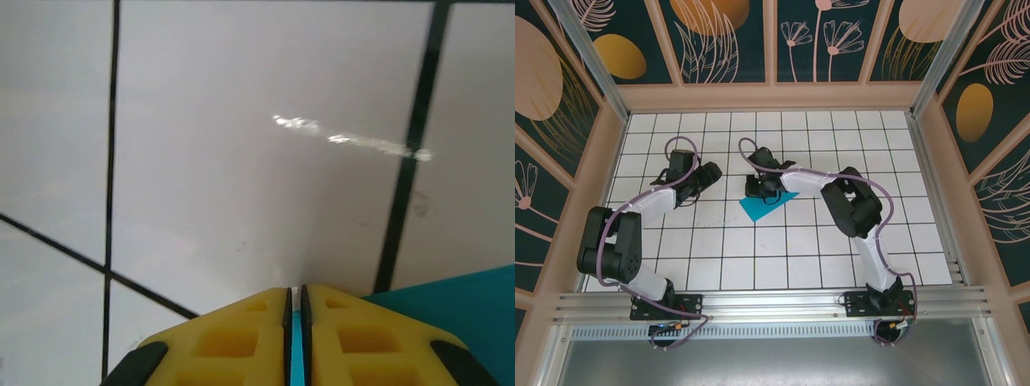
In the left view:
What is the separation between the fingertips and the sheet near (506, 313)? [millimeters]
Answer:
The fingertips are 48 millimeters from the sheet near (506, 313).
